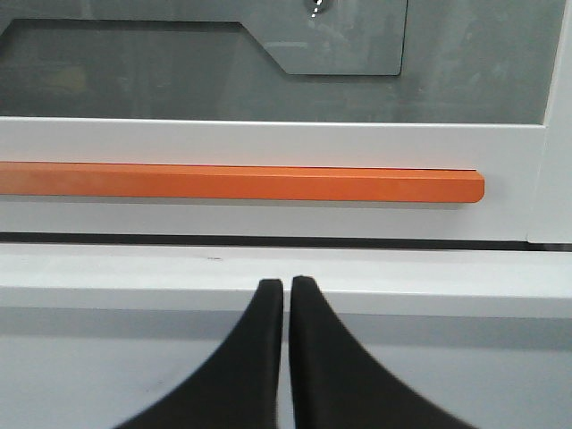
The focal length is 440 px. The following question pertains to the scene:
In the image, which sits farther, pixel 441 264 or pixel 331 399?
pixel 441 264

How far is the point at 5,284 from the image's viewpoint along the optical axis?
0.334 metres

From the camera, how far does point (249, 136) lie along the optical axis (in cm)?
36.4

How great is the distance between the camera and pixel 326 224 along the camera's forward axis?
1.267 ft

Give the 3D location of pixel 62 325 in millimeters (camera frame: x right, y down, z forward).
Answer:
(-180, 101, 356)

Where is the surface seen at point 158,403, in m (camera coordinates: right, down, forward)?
(-0.018, 0.029, 0.064)

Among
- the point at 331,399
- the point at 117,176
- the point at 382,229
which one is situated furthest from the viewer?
the point at 382,229

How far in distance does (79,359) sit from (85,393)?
35 millimetres

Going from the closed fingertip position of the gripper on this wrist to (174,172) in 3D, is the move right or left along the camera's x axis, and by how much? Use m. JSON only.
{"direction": "left", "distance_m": 0.090}

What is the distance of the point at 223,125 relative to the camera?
36.2 centimetres

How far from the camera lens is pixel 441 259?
377mm

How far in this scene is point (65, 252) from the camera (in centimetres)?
37.2

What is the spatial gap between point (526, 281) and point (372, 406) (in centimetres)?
34.5

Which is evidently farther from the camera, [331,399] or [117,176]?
[117,176]

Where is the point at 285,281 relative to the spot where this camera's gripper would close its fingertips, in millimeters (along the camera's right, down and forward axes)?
(-1, 34, 229)

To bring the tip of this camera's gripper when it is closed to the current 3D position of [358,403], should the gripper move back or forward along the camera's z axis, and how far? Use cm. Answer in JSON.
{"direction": "back", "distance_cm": 5.7}

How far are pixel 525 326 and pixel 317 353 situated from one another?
1.128 feet

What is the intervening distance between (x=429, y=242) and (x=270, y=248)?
0.142m

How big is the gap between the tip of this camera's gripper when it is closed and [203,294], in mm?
238

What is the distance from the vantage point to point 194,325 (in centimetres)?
35.8

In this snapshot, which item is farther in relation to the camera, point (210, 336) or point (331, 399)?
point (210, 336)

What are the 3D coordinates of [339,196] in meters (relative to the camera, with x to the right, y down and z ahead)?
(0.043, -0.003, 0.359)

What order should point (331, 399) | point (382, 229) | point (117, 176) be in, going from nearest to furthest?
point (331, 399), point (117, 176), point (382, 229)

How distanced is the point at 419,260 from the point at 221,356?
32.3cm

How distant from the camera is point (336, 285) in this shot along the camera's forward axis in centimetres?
34.7

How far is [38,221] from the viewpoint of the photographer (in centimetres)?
38.0

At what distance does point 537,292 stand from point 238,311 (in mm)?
234
